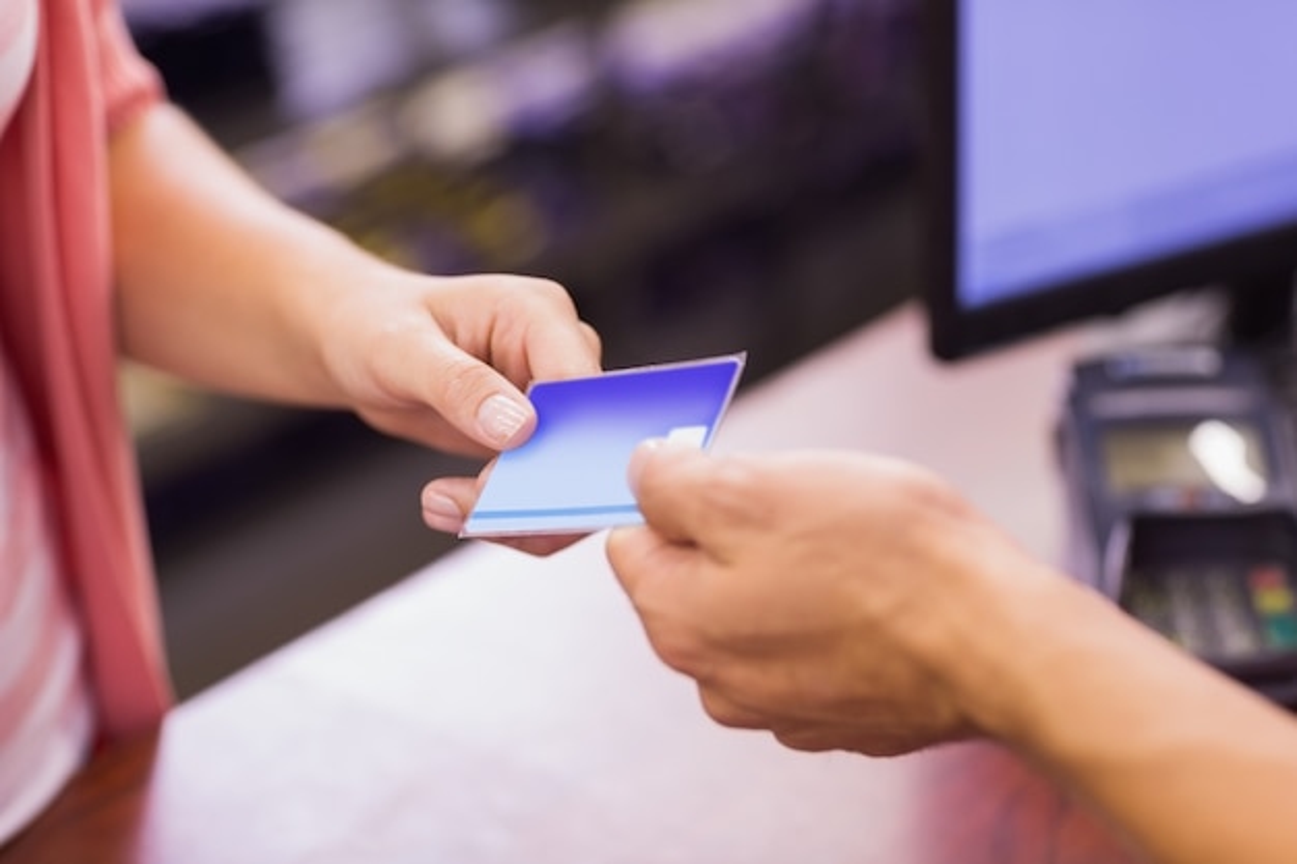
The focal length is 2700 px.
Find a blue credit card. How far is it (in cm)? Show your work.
Pixel: (597, 446)
Edges: (460, 535), (744, 355)
Size in the image = sqrt((744 - 460)^2 + (535 - 355)^2) = 336 px
Actual size: about 8.3 cm
Depth = focal length * actual size / size in the image = 2700 * 8.3 / 336 = 66.7 cm
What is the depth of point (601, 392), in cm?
68.0
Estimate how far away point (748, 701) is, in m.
0.66
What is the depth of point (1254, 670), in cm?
80.9
